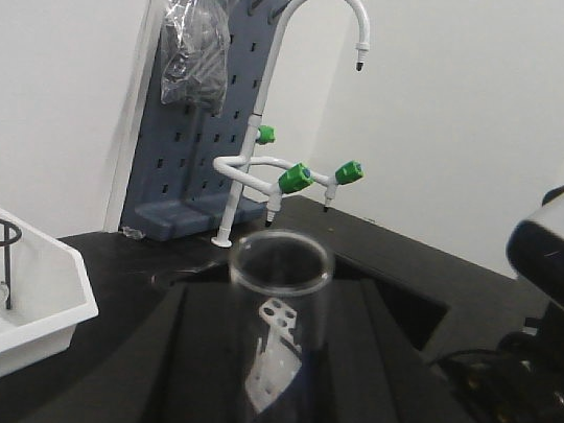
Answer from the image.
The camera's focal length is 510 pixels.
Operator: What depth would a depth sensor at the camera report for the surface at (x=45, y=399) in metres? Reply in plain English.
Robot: Approximately 0.533 m.
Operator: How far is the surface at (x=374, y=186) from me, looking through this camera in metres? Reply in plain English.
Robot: Estimated at 1.647 m.
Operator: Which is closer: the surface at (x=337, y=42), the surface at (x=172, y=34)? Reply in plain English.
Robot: That's the surface at (x=172, y=34).
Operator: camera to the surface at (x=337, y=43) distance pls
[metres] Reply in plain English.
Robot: The depth is 1.595 m.
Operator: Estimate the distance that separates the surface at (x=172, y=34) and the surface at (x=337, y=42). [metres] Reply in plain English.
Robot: Straight line: 0.833 m.
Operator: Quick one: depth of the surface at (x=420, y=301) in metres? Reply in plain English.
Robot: About 1.141 m from the camera.
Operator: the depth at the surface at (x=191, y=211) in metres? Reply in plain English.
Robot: The depth is 1.086 m.
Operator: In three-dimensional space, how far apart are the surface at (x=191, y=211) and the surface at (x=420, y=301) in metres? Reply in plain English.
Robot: Straight line: 0.531 m.
